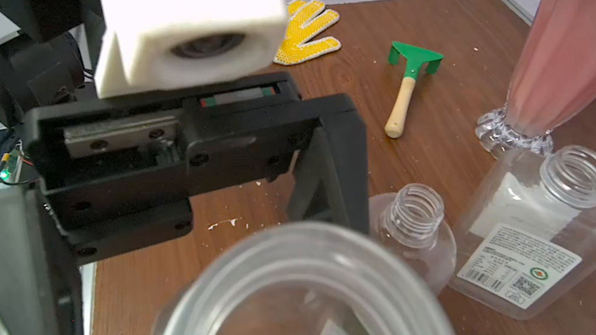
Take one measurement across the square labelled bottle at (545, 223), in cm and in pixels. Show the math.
Real size ≈ 15.5 cm
Endpoints: (495, 309), (590, 150)
Size in pixels = √((590 - 495)² + (309 - 150)²) = 185 px
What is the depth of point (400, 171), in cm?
47.9
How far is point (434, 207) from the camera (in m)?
0.242
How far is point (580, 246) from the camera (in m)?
0.285
